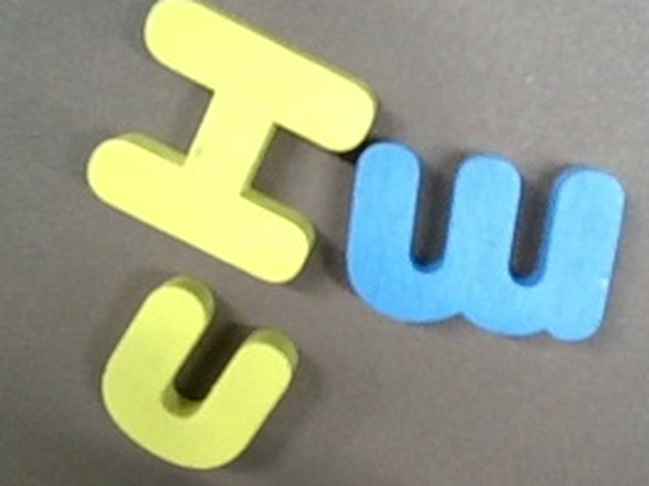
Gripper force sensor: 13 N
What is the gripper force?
It reads 13 N.
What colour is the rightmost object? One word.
Blue
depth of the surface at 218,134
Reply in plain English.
About 13.0 cm from the camera.
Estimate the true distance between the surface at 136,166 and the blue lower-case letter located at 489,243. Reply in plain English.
Around 4.8 cm.
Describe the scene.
Three chunky toy letters lie on a plain grey-brown surface. Two are yellow, shaped like an H and a U, and one is blue, shaped like a rounded w or an upside-down m. The yellow ones are on the left and the blue one is on the right.
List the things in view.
A yellow H, a yellow U and a blue letter like a w or an upside-down m, on a grey-brown surface.
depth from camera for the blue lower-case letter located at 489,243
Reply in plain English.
Around 12.8 cm.
